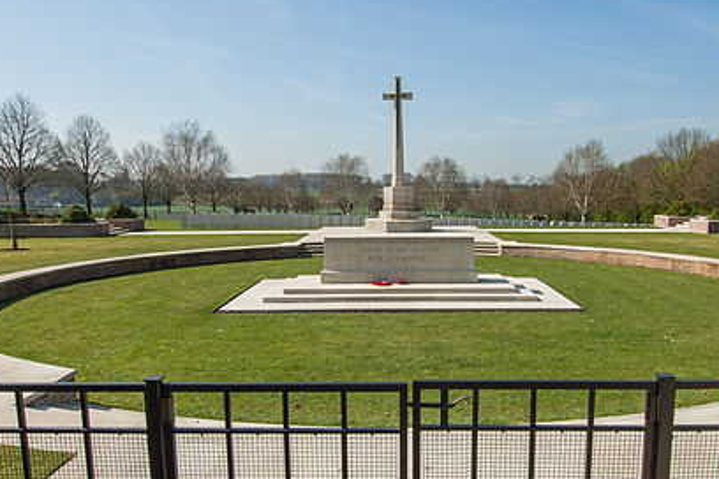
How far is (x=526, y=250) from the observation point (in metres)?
23.4

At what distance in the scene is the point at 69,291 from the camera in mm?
16164

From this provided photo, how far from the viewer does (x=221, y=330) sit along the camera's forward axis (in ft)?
38.3

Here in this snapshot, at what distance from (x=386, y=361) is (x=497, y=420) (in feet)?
9.57

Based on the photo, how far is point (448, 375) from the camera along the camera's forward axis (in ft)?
28.3

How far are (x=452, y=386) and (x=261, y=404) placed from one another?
4872 mm

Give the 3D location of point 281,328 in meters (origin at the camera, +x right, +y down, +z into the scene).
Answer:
(-1.46, 1.74, 11.85)

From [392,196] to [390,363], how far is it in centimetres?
1187

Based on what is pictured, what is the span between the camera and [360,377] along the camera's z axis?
28.4ft

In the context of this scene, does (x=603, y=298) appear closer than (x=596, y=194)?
Yes

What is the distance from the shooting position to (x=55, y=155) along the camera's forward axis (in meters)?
53.4

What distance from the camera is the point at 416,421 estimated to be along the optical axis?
2.89 meters

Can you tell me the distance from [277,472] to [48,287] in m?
13.8

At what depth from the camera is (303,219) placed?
44.2 metres

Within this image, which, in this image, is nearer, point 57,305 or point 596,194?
point 57,305

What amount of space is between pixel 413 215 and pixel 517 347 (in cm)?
1101

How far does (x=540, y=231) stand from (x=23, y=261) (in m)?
23.0

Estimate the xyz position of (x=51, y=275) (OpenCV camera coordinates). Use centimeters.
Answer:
(-822, 105, 1722)

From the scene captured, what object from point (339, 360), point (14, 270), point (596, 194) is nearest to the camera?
point (339, 360)

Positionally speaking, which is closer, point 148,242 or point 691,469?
point 691,469

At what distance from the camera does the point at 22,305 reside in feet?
47.2

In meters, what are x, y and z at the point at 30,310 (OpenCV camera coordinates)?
(-7.02, 1.60, 13.72)

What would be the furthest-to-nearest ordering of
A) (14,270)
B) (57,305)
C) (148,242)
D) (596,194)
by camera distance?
(596,194)
(148,242)
(14,270)
(57,305)
